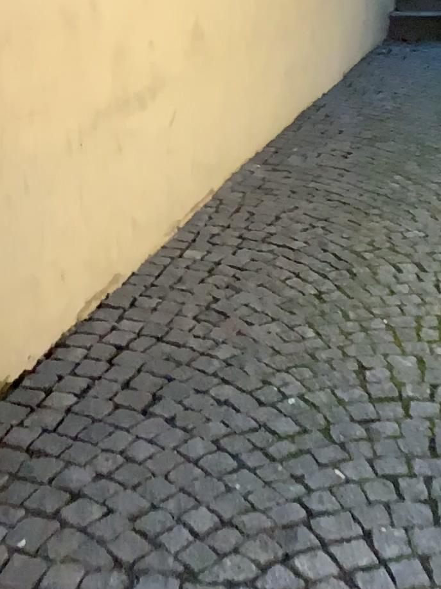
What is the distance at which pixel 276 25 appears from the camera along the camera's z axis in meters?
3.99

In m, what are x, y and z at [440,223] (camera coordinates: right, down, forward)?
(0.64, -0.20, 2.94)

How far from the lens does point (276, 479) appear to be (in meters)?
1.72

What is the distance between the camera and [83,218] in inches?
90.3

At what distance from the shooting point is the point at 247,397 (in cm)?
198

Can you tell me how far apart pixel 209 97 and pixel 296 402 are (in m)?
1.49

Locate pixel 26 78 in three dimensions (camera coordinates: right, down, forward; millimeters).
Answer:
(-378, -420, 1999)

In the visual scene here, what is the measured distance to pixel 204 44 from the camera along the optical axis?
3112 mm

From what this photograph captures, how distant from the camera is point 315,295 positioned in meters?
2.44

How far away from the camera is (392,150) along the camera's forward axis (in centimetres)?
371

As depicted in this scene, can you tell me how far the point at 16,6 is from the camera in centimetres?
195

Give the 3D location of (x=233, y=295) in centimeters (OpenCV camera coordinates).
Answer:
(3, 0, 244)

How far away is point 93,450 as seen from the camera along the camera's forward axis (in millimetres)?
1810
